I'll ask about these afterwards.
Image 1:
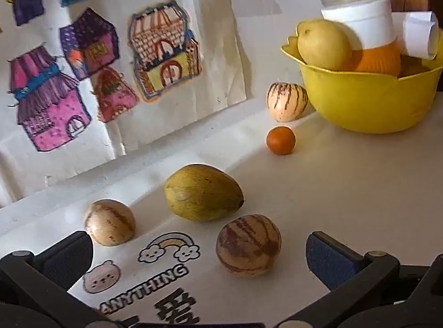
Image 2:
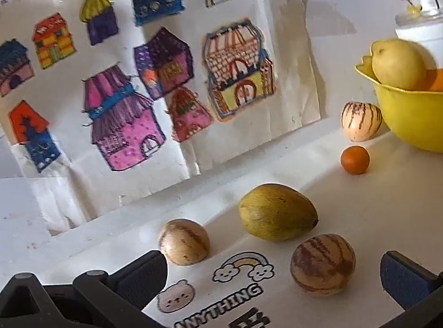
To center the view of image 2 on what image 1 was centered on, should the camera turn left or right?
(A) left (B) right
B
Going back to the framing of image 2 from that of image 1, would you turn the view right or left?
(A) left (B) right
A
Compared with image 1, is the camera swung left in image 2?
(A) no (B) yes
B
